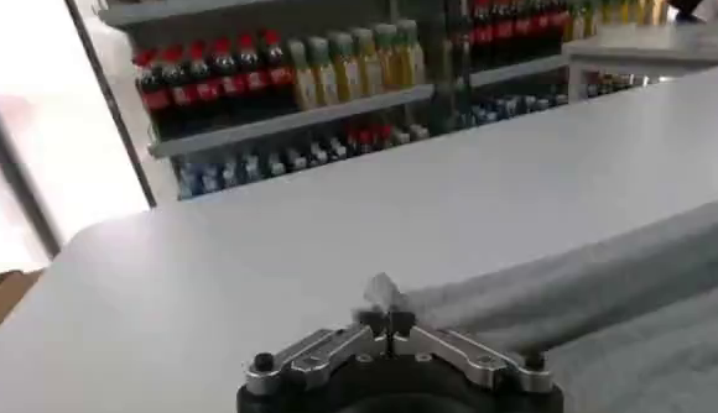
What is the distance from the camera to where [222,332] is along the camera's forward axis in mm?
271

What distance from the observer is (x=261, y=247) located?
1.216 feet

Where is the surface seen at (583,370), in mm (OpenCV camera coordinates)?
(113, 82, 200)

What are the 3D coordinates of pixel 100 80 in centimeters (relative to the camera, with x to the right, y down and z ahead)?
(-63.0, -30.7, 100.3)

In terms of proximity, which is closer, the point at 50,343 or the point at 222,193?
the point at 50,343

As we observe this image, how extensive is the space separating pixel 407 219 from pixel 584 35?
1.457 metres

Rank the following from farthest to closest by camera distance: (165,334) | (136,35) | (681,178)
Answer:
(136,35)
(681,178)
(165,334)

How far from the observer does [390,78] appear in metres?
1.321

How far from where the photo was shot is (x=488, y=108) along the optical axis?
1.531m

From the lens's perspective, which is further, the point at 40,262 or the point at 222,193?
the point at 40,262

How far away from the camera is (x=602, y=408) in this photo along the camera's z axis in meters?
0.179

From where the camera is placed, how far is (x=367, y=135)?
1353mm

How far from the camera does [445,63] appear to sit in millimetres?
1243

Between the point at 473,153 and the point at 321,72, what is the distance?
85.2 centimetres

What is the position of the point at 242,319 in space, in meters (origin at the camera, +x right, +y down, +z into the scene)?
(-0.081, 0.078, 0.280)

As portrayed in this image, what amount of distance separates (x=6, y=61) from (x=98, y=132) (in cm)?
37.1

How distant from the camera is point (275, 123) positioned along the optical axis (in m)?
1.228

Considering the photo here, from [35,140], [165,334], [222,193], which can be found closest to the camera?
[165,334]

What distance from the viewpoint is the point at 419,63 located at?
4.322 feet

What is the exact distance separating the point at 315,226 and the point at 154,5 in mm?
999

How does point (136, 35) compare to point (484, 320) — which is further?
point (136, 35)

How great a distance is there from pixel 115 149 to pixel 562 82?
1887 millimetres

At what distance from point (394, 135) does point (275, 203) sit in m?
0.982
